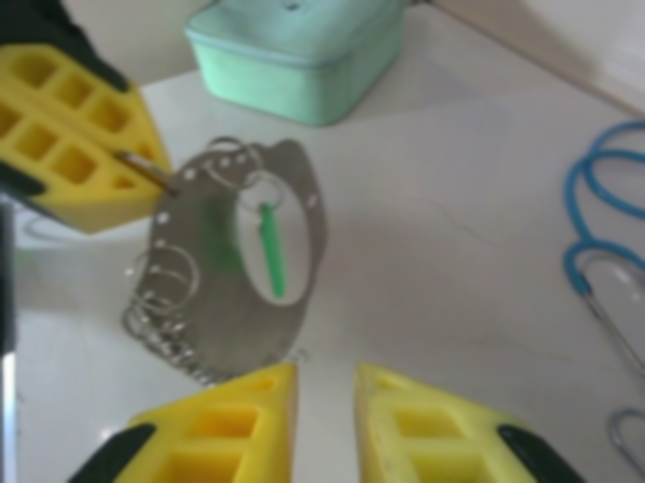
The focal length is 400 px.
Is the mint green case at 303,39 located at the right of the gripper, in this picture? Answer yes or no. No
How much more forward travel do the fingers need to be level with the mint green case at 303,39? 44.2 centimeters
